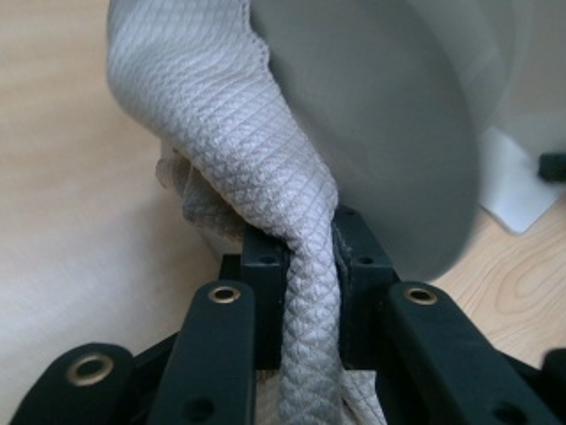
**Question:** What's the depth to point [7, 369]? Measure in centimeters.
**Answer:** 16.1

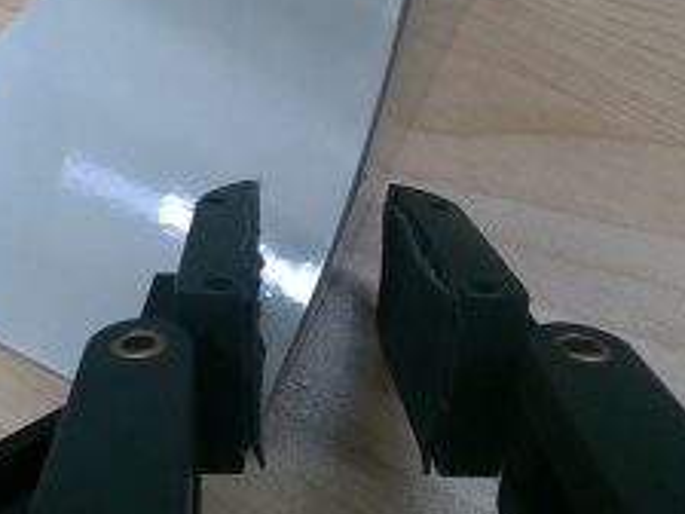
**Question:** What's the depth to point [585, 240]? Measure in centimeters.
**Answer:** 12.6

